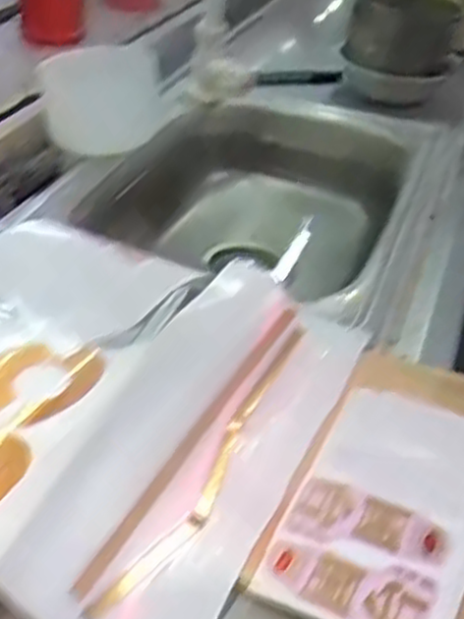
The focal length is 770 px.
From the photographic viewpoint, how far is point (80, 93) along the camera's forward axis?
81.0 centimetres

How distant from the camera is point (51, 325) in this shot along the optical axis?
585 millimetres

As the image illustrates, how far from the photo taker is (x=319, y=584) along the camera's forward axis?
0.40 m

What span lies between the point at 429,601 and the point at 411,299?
28.5 cm

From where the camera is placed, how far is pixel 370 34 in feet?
3.17

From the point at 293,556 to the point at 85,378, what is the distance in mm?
183

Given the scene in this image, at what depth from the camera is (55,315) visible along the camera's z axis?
59.2 cm

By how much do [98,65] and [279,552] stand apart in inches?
22.13

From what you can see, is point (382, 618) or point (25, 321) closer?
point (382, 618)

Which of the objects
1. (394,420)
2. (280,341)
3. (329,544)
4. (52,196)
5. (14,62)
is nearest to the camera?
(329,544)

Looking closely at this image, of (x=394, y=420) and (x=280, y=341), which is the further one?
(x=280, y=341)

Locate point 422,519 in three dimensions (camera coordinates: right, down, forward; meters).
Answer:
(0.109, 0.120, 0.444)

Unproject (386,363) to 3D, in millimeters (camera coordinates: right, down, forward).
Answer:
(113, 39, 566)

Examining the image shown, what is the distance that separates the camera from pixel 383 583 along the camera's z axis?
0.41 metres

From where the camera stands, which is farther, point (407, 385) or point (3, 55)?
point (3, 55)

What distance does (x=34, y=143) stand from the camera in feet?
2.61

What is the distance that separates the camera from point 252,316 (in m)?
0.58

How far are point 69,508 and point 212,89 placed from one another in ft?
2.19

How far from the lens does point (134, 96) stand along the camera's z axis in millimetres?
809

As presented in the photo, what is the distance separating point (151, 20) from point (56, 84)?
1.131ft

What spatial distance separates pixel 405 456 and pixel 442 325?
0.15 meters

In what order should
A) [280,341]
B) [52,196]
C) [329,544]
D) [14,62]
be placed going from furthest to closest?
[14,62], [52,196], [280,341], [329,544]

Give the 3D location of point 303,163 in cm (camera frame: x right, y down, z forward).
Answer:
(9.4, -19.2, 102.4)
